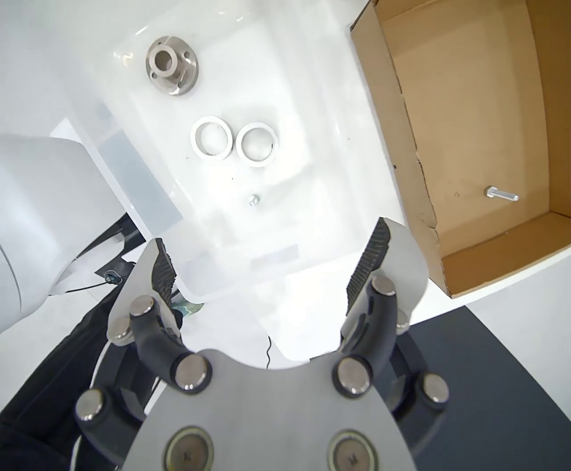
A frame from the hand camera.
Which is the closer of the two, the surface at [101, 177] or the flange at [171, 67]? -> The flange at [171, 67]
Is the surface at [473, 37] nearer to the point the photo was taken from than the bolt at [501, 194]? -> Yes
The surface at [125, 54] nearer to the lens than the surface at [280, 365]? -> Yes
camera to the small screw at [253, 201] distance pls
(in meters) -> Around 0.274 m
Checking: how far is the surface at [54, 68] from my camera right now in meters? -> Around 0.233 m
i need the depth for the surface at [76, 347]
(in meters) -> Around 0.665 m
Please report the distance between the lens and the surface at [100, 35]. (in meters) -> Around 0.216 m
